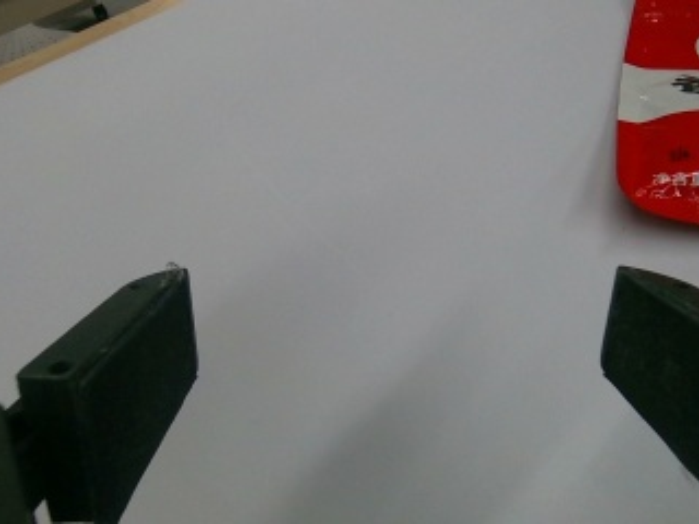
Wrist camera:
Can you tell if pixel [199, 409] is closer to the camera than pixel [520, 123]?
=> yes
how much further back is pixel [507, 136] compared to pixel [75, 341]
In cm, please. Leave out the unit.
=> 16.5
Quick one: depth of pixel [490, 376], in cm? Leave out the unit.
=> 15.9
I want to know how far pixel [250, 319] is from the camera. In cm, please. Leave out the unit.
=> 18.5
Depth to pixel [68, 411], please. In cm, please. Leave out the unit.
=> 6.0
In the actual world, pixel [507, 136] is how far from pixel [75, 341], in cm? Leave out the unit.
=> 21.5
